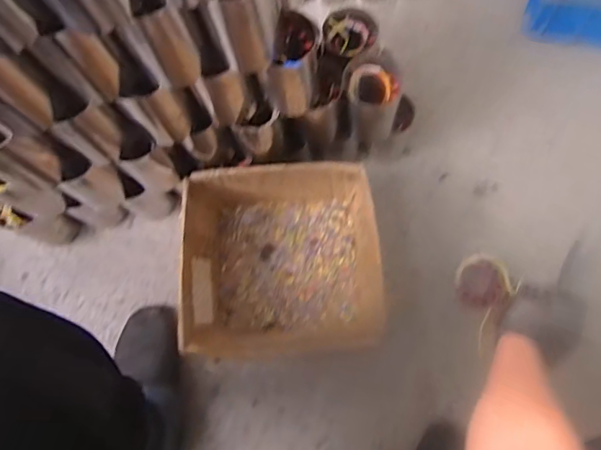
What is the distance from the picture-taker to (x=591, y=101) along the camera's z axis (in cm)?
94.5

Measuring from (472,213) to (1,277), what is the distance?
0.87 metres

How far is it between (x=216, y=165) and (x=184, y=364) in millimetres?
329

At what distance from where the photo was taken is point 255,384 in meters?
0.87

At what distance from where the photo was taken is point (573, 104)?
94.8 centimetres

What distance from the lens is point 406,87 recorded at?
3.192 feet

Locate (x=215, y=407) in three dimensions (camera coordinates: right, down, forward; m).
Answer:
(-0.133, 0.288, 0.857)

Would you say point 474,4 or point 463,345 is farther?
point 474,4

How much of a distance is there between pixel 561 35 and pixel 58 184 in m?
0.95

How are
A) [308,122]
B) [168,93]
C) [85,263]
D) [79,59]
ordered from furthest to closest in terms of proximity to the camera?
[85,263] > [308,122] > [168,93] > [79,59]

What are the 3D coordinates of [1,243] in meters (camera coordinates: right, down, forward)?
(-0.532, 0.027, 0.951)

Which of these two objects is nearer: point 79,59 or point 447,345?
point 79,59

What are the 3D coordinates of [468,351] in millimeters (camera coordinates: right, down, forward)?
(276, 202, 828)

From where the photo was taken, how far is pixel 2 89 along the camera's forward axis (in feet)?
1.74

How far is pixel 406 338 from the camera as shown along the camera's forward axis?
84.1 cm

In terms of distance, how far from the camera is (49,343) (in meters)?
0.48

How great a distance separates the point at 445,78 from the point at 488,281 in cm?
40.3

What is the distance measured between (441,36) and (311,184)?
42.5 centimetres

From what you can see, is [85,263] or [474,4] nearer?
[85,263]

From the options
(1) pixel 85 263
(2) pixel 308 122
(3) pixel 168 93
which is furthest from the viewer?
(1) pixel 85 263

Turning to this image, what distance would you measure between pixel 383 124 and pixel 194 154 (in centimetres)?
31.2

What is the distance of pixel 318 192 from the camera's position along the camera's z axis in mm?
899

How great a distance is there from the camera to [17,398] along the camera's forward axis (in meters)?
0.47
